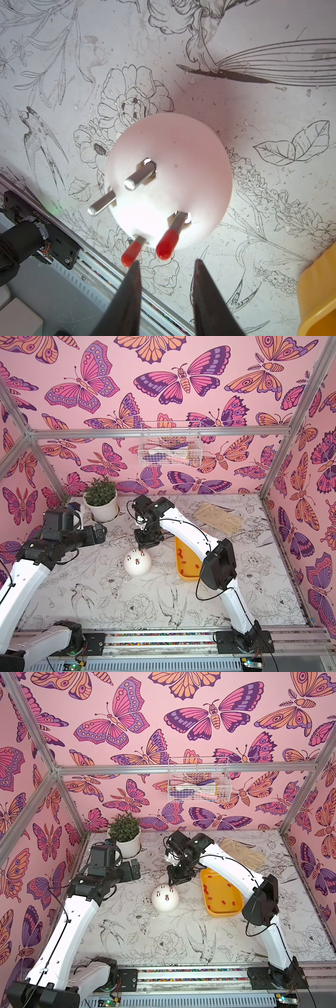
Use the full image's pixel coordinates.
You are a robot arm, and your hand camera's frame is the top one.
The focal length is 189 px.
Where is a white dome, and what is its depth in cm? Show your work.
Location: (172, 163)
Endpoints: (124, 131), (197, 241)
Size in the image = √((197 − 124)² + (241 − 131)²) = 132 px
Actual size ≈ 9.7 cm
Distance from the camera = focal length × actual size / size in the image = 189 × 9.7 / 132 = 13.9 cm
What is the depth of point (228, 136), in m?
0.211
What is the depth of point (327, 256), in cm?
19.6
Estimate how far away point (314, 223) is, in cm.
20.6
